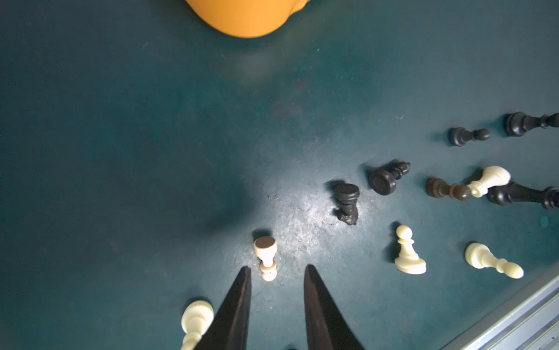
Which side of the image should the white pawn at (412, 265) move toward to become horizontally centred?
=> left
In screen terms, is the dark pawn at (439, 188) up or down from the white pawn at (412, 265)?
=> up
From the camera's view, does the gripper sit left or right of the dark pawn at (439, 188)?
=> left
